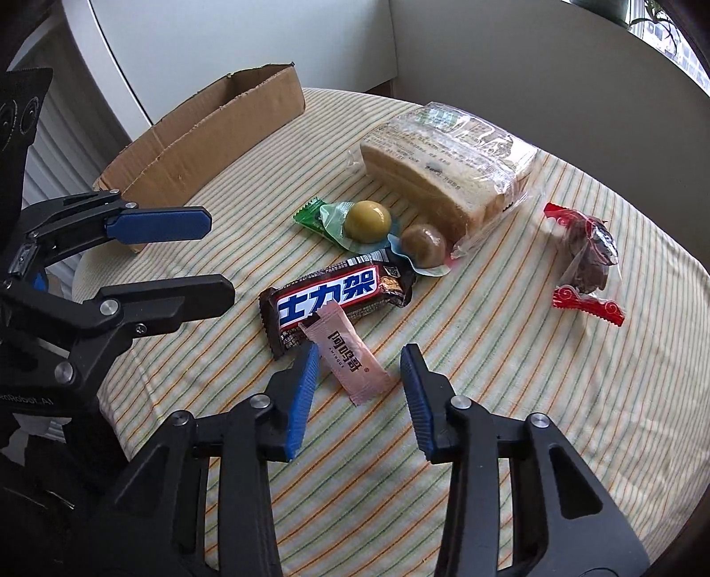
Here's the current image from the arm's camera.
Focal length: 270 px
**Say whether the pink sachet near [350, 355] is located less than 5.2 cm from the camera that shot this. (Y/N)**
N.

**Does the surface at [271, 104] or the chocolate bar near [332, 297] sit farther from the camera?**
surface at [271, 104]

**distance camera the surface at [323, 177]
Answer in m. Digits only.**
0.204

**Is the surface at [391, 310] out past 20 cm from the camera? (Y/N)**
N.

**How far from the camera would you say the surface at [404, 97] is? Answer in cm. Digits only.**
66.1

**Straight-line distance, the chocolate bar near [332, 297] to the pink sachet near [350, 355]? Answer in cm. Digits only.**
2.9

